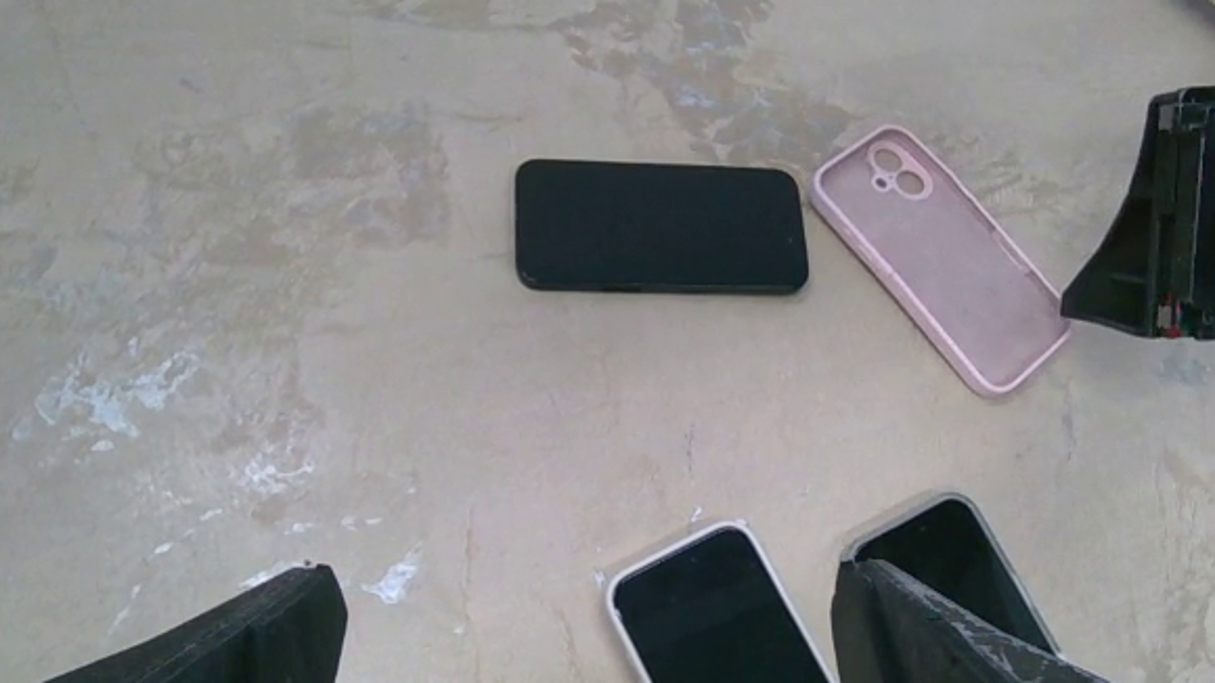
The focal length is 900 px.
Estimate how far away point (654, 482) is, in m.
0.417
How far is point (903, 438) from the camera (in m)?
0.447
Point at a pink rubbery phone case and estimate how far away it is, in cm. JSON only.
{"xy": [922, 233], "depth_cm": 48.7}
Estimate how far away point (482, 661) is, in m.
0.380
